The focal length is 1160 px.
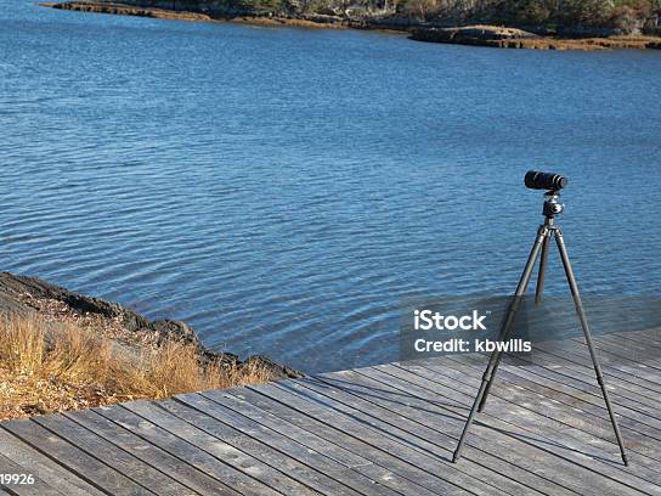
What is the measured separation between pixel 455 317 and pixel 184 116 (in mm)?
23470

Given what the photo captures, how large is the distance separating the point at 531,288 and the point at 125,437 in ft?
28.3

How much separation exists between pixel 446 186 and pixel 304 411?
15490 millimetres

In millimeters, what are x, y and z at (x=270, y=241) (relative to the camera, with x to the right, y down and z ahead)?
(-843, -94, 16236)

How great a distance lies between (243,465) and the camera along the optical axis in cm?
539

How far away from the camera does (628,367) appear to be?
7.32 meters

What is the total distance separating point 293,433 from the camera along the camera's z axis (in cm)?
582

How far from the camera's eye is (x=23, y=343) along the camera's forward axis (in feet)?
24.8

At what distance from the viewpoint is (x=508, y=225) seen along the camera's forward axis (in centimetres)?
1801

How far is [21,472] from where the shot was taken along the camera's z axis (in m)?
5.14

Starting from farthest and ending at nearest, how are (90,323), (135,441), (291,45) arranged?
(291,45) → (90,323) → (135,441)

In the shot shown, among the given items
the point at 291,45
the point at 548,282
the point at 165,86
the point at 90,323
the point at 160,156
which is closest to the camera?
the point at 90,323

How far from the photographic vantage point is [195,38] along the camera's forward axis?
239 feet

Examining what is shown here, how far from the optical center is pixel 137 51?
5555cm

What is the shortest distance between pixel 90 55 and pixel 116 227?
35240 mm

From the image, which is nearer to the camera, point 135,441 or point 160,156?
point 135,441

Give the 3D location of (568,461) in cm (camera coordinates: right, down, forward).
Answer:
(117, 105, 569)

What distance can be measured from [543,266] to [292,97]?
31250 mm

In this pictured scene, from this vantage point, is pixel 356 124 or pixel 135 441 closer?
pixel 135 441

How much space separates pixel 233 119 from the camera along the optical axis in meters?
29.9

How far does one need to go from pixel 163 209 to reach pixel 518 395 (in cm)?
1183

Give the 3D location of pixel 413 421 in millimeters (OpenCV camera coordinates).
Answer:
(440, 916, 6128)

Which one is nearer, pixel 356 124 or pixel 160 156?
pixel 160 156
